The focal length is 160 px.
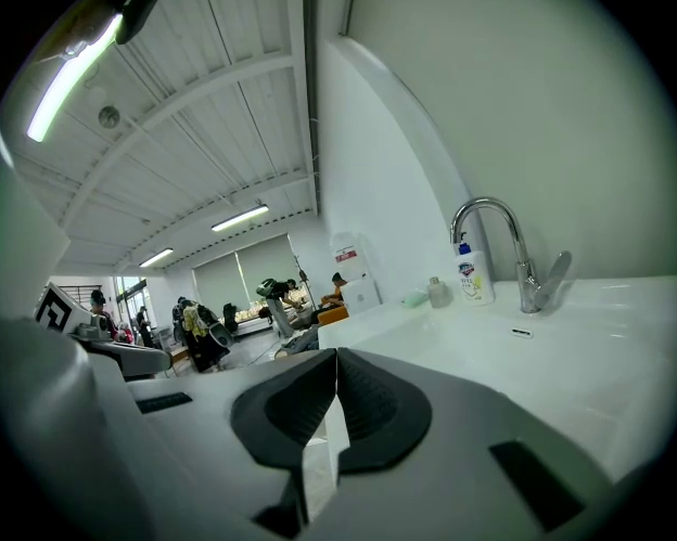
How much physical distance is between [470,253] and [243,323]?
5.219 metres

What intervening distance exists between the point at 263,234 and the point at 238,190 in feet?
5.858

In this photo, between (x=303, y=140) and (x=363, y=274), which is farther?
(x=303, y=140)

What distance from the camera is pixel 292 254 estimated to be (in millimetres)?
4347

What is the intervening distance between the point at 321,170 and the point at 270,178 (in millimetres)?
951

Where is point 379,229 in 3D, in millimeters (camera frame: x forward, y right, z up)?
(1065, 274, 277)

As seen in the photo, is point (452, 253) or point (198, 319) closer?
point (452, 253)

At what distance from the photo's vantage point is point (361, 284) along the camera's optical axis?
4.846ft

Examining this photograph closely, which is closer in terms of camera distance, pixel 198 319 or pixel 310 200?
pixel 198 319

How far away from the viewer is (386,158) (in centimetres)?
67.7

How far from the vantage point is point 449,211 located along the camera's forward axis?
49.1 centimetres

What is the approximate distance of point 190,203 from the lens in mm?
2180

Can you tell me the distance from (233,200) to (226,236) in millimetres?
2058

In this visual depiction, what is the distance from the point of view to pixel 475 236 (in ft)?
1.605

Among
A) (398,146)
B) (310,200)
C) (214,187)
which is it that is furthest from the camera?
(310,200)

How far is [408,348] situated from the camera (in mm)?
478

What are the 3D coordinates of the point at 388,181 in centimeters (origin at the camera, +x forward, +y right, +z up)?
(74.2, 25.3, 44.5)

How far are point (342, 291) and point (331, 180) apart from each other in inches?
57.76

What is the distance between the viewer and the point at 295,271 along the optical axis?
4385mm

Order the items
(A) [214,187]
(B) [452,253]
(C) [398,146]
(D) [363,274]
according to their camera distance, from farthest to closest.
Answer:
1. (A) [214,187]
2. (D) [363,274]
3. (C) [398,146]
4. (B) [452,253]

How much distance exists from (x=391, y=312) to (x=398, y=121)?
0.772 m

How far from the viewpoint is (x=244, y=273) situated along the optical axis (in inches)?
166.81

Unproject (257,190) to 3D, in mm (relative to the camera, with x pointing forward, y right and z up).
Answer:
(2560, -1433, 1427)
